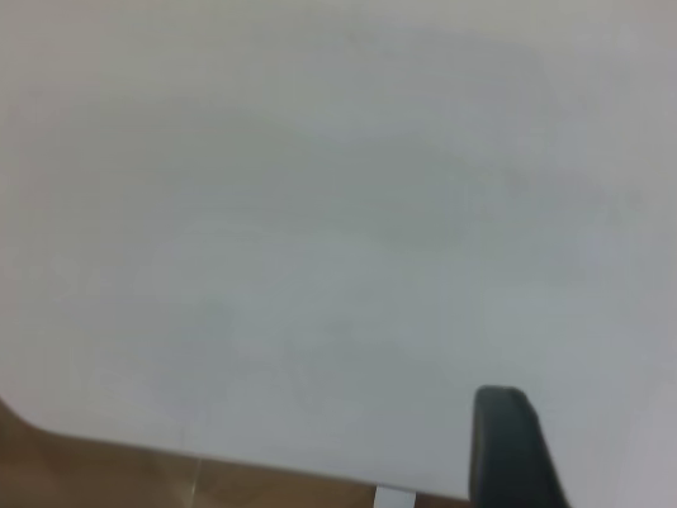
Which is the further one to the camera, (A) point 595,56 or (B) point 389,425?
(A) point 595,56

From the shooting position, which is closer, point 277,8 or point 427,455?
point 427,455

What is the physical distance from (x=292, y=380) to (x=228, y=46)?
8.08 inches

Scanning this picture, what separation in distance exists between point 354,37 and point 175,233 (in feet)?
0.535

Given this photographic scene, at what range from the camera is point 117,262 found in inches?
16.43

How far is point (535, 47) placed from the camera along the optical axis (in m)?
0.476

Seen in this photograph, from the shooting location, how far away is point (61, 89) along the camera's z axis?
44.9 cm

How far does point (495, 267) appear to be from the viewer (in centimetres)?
42.8

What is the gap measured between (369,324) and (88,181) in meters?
0.176

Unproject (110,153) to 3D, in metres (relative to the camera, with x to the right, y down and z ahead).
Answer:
(-0.129, -0.057, 0.438)

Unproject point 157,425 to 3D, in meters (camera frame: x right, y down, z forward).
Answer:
(-0.091, 0.087, 0.391)

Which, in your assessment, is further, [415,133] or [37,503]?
[415,133]

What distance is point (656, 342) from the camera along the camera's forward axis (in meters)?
0.420

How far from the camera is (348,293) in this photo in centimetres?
41.9

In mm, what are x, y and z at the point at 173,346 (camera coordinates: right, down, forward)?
(-87, 49, 404)

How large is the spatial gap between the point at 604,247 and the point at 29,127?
33.1cm

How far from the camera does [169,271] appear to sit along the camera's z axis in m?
0.417

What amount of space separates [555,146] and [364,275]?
140 millimetres

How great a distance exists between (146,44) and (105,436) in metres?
0.228

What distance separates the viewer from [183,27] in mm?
466

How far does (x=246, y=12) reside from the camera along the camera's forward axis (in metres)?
0.472
